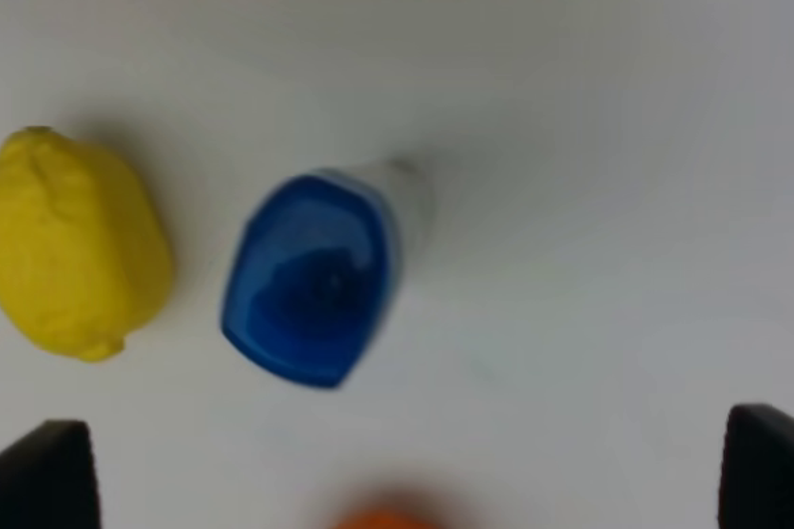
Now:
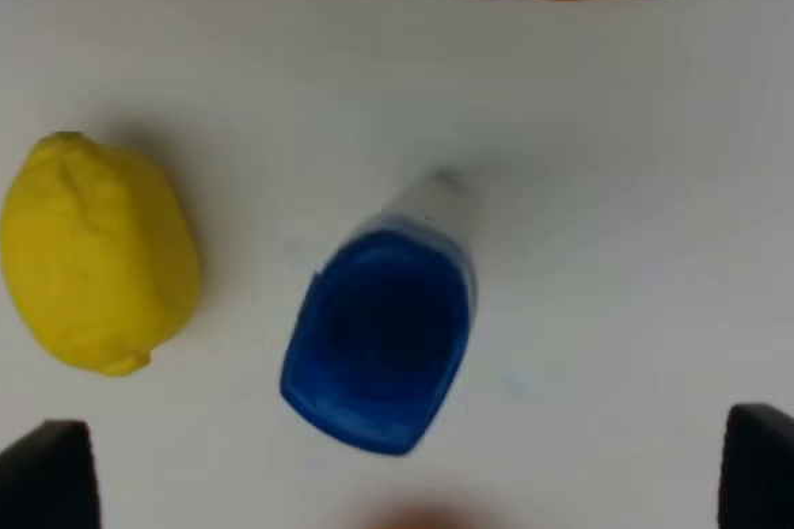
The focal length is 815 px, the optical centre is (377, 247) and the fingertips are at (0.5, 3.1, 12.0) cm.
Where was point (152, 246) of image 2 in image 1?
[120, 233]
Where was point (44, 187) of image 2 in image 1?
[14, 178]
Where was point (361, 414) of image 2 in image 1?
[296, 348]
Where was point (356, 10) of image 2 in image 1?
[304, 1]
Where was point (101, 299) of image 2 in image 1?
[72, 283]
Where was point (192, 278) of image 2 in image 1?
[162, 267]
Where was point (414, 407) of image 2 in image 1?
[343, 341]
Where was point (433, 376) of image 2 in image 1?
[360, 313]
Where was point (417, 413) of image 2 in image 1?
[346, 346]
